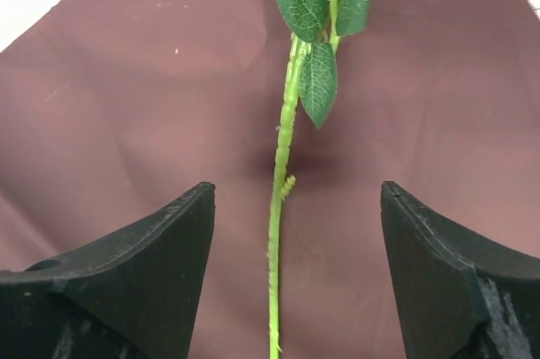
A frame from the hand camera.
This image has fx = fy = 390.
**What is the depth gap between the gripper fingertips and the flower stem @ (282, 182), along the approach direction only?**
2.5 centimeters.

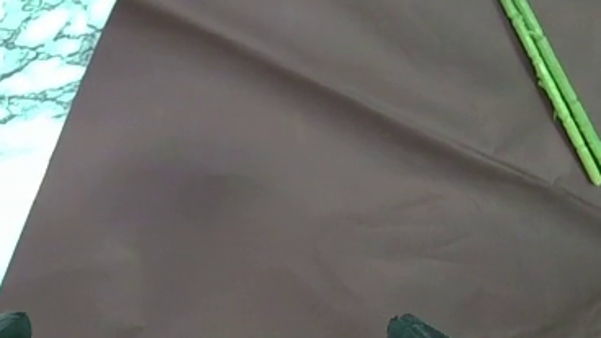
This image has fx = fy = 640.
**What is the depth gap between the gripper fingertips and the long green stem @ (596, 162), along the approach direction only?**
16.4 centimeters.

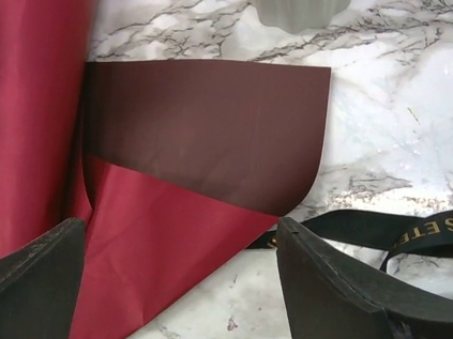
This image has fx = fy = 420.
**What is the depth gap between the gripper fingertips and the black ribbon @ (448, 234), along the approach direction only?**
4.4 centimeters.

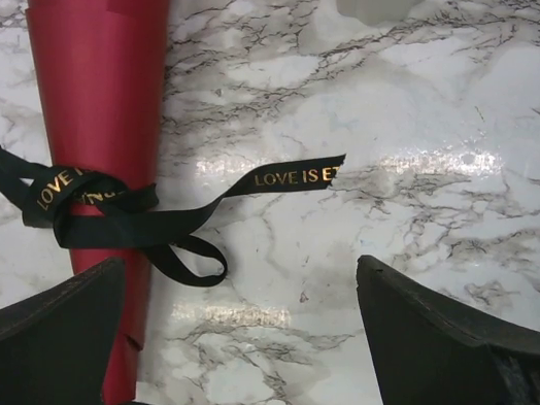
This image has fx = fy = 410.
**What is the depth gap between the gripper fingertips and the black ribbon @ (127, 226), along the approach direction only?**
9.7 centimeters.

